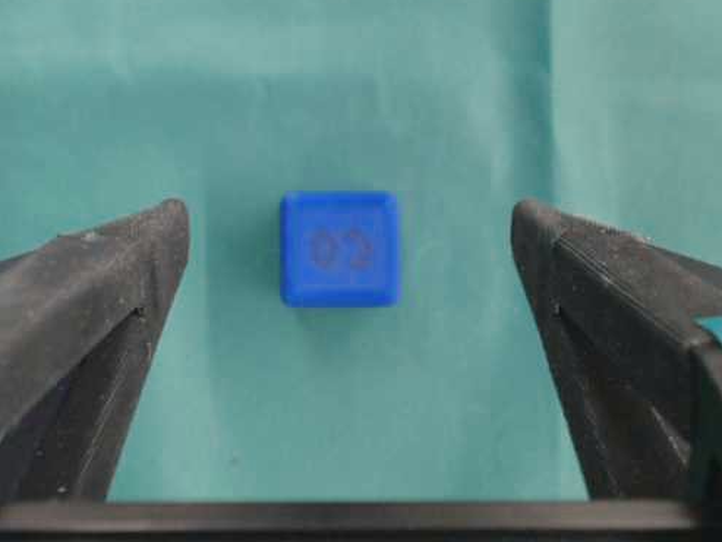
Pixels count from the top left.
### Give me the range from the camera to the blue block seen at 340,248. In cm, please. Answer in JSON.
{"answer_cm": 30.9}

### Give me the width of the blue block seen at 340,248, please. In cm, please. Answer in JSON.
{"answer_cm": 4.0}

